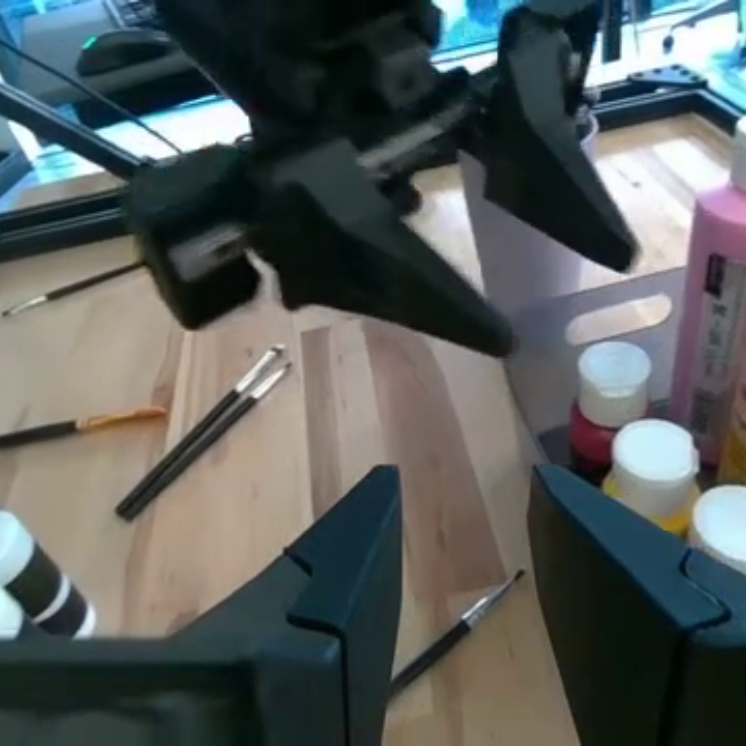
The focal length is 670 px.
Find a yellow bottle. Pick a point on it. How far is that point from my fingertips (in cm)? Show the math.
Where the fingertips would meet: pixel (476, 486), depth ≈ 10.9 cm
Yellow bottle: pixel (649, 483), depth ≈ 21.3 cm
Ahead = object depth − fingertip depth = 21.3 − 10.9 = 10.4 cm
Right of the fingertips ≈ 6.5 cm
Down from the fingertips ≈ 1.7 cm
Distance = √(ahead² + right² + down²) = √(10.4² + 6.5² + 1.7²) = 12.4 cm
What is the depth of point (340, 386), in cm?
42.7
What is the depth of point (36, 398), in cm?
46.3
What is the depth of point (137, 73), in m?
0.84
